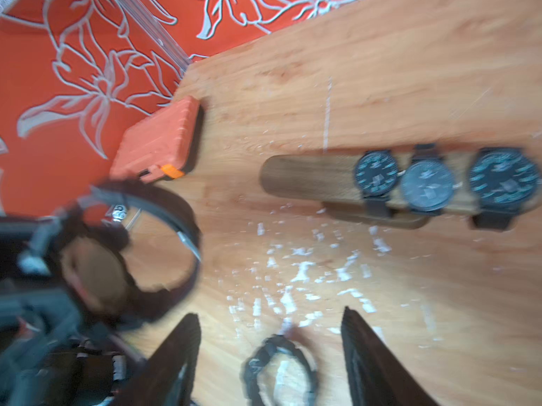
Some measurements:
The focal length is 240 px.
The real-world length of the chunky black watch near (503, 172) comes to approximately 6 centimeters.
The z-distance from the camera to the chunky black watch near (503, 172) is 17 centimeters.
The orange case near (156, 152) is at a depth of 54 centimeters.
